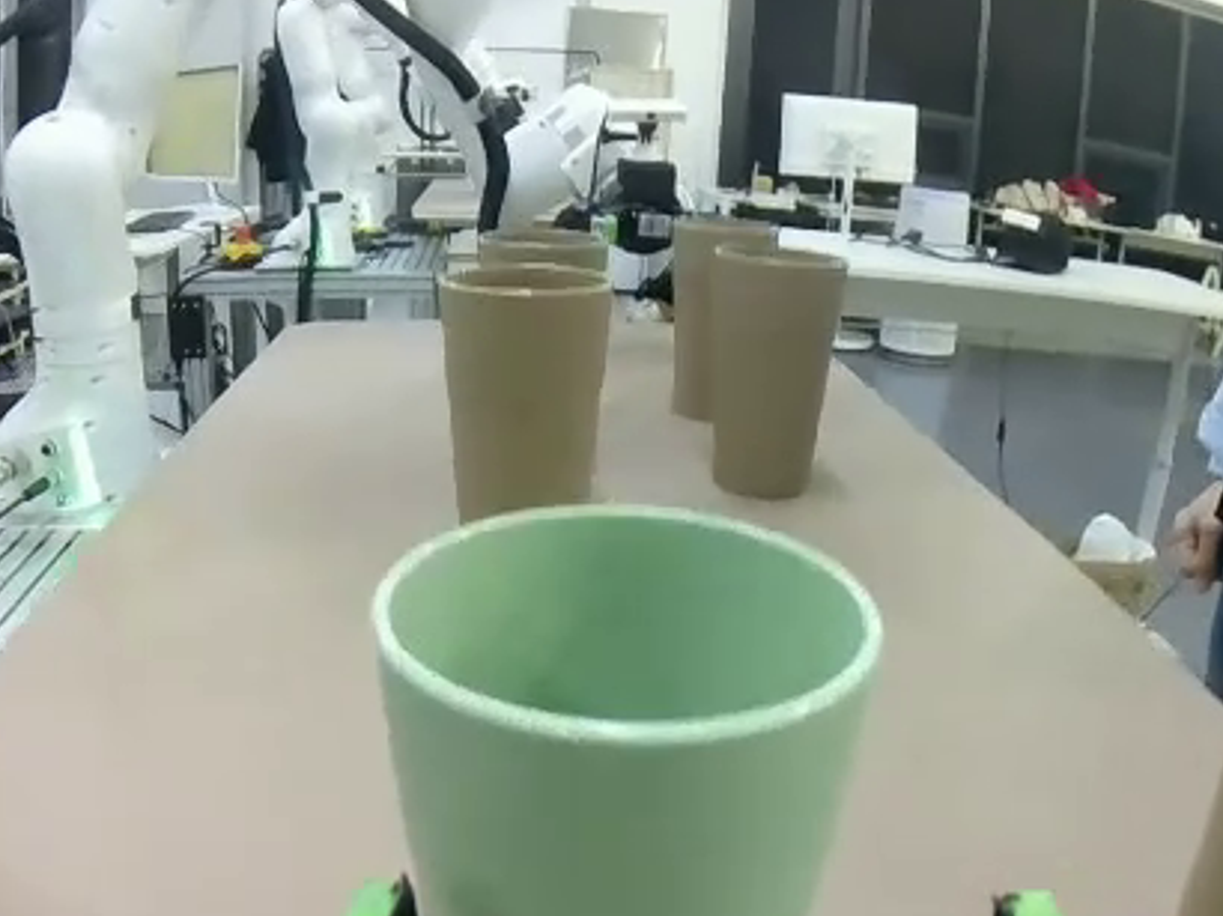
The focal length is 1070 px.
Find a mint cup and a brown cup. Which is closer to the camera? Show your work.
Mint cup: at (621, 687), depth ~ 23.3 cm
Brown cup: at (777, 299), depth ~ 63.8 cm
Depths: 23.3 < 63.8
Answer: mint cup
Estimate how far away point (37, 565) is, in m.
0.879
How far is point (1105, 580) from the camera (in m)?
2.388
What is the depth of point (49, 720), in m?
0.416
